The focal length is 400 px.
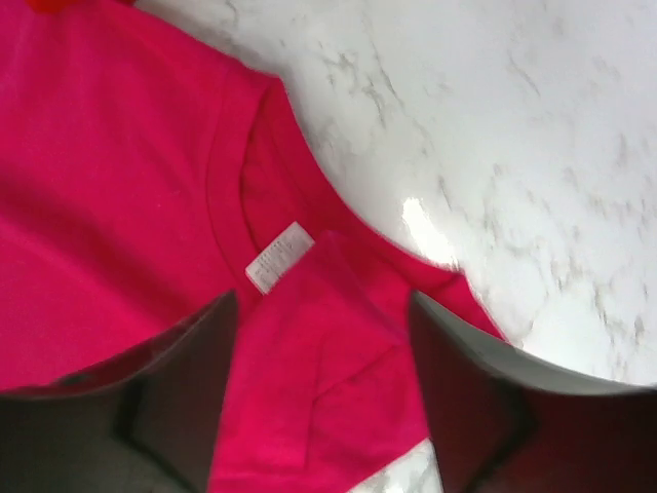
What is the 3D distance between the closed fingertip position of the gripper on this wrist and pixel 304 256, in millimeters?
89

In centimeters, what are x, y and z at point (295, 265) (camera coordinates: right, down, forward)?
(-1.9, 1.1, 23.7)

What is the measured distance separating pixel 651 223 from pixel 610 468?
0.234m

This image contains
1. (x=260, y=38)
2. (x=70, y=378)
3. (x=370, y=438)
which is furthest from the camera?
(x=370, y=438)

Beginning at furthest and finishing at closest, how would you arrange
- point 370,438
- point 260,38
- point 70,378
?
1. point 370,438
2. point 260,38
3. point 70,378

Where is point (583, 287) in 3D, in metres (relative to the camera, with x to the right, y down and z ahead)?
(0.151, 0.023, 0.233)

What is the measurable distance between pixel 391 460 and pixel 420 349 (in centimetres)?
16.2

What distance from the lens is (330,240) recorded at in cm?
23.3

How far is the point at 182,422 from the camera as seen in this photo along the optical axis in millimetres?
93

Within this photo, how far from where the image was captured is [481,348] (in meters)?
0.092

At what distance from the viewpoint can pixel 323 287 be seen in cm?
24.0

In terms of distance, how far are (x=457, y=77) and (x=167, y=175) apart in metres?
0.173

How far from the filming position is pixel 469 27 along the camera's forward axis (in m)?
0.213

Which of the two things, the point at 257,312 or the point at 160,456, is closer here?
the point at 160,456

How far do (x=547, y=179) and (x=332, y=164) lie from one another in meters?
0.122

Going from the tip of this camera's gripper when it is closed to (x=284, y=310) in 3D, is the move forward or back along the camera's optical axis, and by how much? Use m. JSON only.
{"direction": "forward", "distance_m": 0.093}

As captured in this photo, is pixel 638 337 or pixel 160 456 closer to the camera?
pixel 160 456

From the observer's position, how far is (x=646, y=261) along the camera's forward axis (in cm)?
22.8

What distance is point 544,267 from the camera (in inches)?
9.15

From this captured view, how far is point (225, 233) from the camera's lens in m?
0.238

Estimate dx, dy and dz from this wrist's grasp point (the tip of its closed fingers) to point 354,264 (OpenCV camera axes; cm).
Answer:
(1.8, -1.1, 8.5)

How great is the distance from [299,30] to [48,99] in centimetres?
15.2

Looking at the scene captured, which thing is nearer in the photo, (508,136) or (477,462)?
(477,462)

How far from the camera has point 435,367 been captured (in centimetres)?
11.3

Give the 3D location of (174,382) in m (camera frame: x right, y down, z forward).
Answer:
(-0.034, 0.030, 0.089)

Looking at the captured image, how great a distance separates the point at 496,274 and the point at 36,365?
29.8cm

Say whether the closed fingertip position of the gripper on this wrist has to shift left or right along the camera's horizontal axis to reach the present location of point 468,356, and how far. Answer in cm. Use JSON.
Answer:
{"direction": "right", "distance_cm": 3.3}
